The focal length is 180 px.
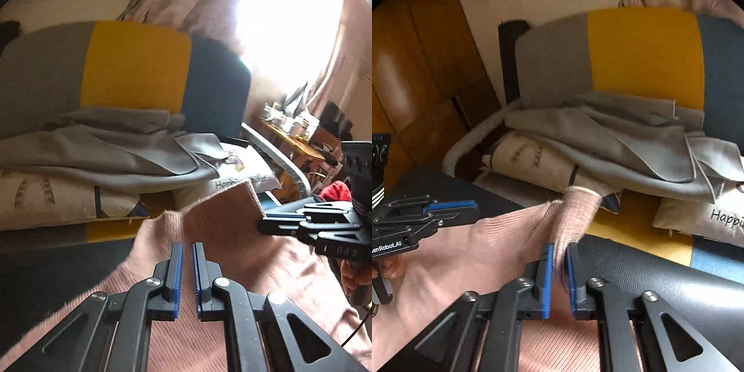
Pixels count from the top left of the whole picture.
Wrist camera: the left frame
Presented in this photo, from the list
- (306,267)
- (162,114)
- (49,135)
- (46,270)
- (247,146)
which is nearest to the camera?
(46,270)

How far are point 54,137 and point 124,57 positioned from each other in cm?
32.7

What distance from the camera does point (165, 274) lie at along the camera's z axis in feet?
0.282

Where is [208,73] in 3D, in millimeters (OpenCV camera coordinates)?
(90, -459, 617)

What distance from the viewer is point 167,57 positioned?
510mm

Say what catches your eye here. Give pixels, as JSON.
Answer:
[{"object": "pink garment", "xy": [219, 258]}]

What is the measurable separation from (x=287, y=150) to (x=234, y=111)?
1.779 ft

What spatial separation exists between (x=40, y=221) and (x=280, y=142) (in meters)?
1.289

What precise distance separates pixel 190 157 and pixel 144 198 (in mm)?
185

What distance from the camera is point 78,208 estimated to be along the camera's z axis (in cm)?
35.1

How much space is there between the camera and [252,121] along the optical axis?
1.196 metres

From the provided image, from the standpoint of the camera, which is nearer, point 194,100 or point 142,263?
point 142,263

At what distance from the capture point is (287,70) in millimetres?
1025

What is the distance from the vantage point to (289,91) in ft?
3.816

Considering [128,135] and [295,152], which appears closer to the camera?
[128,135]

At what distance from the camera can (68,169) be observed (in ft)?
1.198

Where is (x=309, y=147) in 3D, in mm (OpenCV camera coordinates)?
(909, -302, 1064)

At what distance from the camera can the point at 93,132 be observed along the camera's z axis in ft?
1.454
